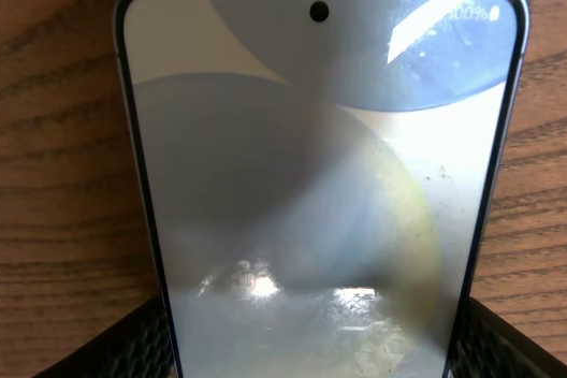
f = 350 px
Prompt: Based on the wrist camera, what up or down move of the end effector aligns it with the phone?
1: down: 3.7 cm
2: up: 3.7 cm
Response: 2

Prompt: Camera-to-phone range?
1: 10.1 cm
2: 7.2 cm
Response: 2

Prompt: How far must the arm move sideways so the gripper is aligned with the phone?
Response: Right: 0.4 cm

